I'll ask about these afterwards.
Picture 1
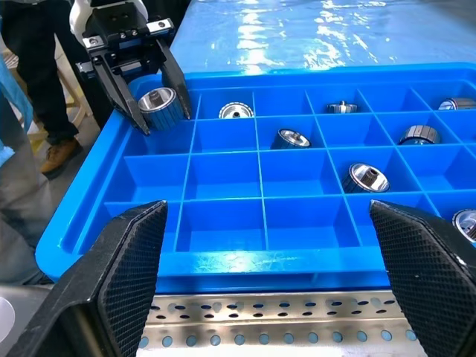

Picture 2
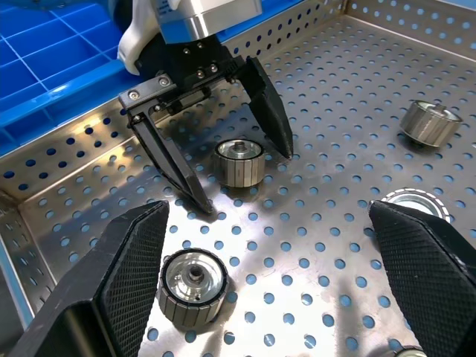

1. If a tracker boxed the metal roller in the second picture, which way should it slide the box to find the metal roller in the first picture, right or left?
left
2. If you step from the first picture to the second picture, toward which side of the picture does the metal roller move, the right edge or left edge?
right edge
